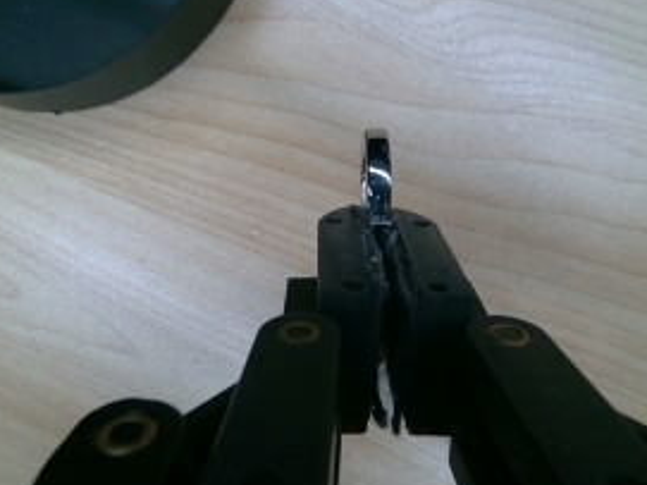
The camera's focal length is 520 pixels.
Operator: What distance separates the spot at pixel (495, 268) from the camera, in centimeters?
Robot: about 18.0 cm
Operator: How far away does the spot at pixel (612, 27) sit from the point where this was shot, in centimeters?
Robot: about 17.2 cm
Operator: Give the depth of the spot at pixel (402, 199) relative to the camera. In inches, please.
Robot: about 7.1 in
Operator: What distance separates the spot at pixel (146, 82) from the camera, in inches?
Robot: about 7.0 in
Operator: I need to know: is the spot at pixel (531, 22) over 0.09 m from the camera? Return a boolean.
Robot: true
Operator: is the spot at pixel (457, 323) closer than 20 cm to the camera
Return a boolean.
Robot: true
